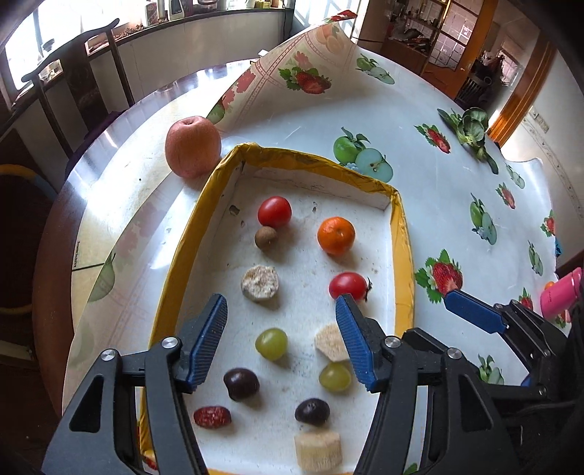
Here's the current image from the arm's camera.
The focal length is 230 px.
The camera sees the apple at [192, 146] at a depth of 21.1 cm.
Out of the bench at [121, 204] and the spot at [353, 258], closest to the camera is the spot at [353, 258].
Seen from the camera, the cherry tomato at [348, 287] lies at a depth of 17.8 cm.
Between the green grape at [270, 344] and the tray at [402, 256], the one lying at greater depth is the tray.
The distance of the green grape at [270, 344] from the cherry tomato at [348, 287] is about 7.7 cm.
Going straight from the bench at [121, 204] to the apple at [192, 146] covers 15.0 cm.
